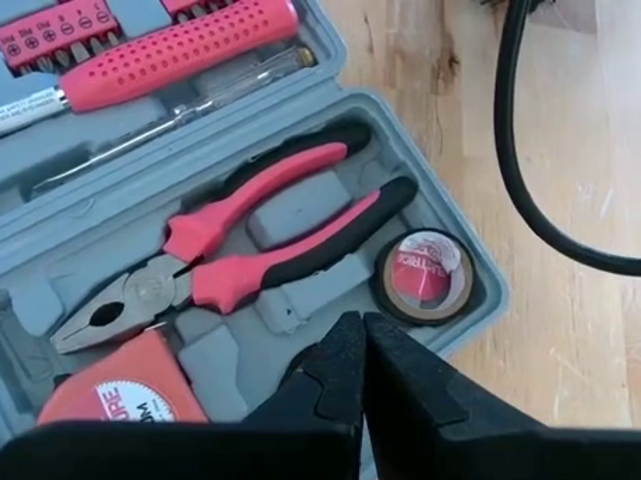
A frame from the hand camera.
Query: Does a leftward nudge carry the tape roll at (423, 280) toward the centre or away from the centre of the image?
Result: toward the centre
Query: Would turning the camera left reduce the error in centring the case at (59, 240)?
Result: yes
